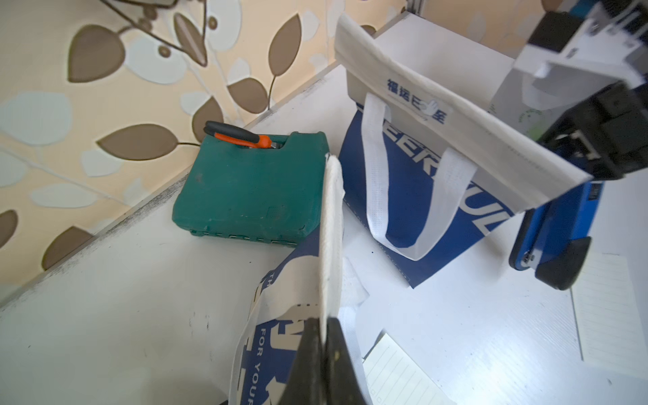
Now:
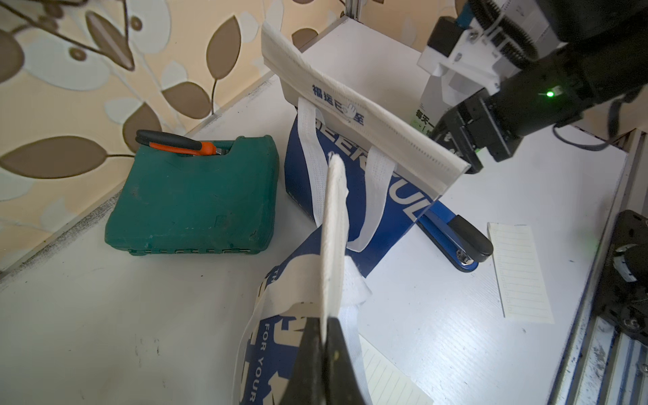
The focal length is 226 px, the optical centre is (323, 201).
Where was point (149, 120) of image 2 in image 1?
[214, 112]
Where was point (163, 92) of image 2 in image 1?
[228, 87]
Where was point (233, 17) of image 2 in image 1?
[296, 15]
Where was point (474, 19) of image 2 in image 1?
moved
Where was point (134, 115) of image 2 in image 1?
[202, 107]
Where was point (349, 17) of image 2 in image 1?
[410, 12]
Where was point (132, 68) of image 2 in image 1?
[205, 64]
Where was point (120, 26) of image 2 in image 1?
[200, 26]
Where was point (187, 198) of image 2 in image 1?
[243, 187]
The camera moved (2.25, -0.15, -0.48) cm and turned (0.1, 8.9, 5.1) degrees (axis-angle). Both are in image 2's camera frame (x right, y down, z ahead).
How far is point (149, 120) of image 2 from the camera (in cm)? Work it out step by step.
Same point in image 1: (214, 112)
Lens distortion: small
Without the rotation = (214, 112) rotated by (-0.1, -8.9, -5.1) degrees = (158, 116)
Parallax in x = 158 − 149 = 9 px, too small to triangulate
Depth by eye ≈ 42.7 cm
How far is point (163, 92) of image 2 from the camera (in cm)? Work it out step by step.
Same point in image 1: (228, 87)
Lens distortion: small, but non-square pixels can throw off triangulation
Depth by eye ≈ 41.9 cm
